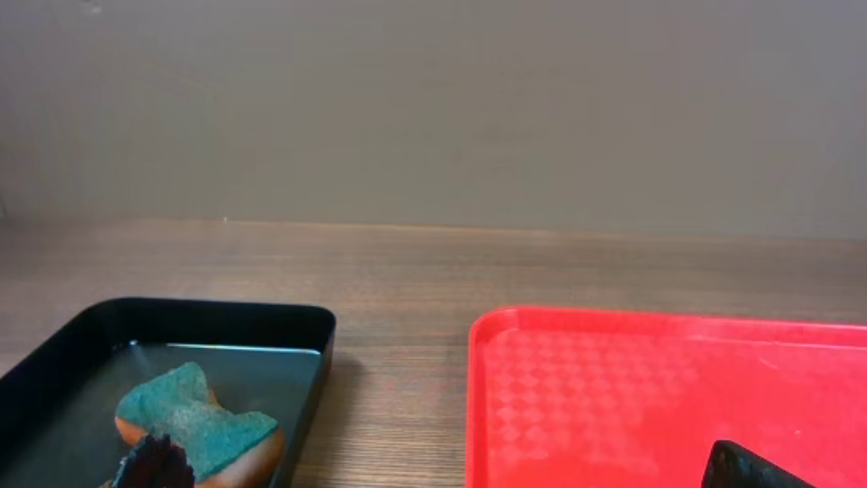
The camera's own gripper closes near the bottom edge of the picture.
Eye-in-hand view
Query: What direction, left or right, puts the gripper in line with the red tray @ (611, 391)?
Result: My answer: right.
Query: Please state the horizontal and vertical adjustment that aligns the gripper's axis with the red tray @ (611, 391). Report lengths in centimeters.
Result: You'd move 11.7 cm right and 15.5 cm down.
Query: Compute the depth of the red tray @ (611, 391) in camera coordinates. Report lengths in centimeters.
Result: It's 36.8 cm away.
